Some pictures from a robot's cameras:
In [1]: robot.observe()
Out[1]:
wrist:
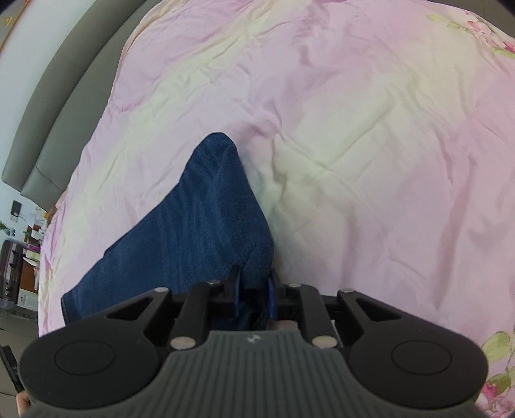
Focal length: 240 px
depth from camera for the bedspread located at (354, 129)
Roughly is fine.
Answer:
20 centimetres
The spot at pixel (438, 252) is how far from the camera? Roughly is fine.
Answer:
13 centimetres
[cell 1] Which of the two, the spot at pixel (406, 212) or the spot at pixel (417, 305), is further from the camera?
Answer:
The spot at pixel (406, 212)
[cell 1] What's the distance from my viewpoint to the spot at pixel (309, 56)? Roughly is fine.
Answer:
28 centimetres
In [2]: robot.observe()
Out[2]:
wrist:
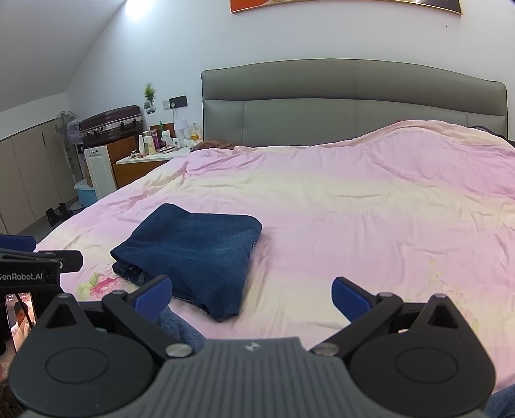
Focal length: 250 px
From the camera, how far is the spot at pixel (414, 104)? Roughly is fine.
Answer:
105 centimetres
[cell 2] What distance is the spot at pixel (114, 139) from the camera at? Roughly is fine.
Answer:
170 centimetres
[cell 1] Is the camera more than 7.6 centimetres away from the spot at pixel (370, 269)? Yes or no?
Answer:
Yes
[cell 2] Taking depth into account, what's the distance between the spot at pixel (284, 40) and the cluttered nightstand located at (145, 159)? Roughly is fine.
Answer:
117 centimetres
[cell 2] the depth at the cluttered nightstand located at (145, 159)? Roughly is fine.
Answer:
152 centimetres
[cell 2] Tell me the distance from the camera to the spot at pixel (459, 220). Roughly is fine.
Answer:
52 centimetres
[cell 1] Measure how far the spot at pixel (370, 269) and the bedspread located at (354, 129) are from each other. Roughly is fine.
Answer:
13 centimetres
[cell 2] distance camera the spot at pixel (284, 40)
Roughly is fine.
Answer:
129 centimetres
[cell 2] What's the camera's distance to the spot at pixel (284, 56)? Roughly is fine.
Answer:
134 centimetres
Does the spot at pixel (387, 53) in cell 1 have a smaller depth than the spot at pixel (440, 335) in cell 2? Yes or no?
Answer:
No
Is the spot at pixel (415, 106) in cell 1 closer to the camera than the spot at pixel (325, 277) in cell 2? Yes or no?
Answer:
Yes
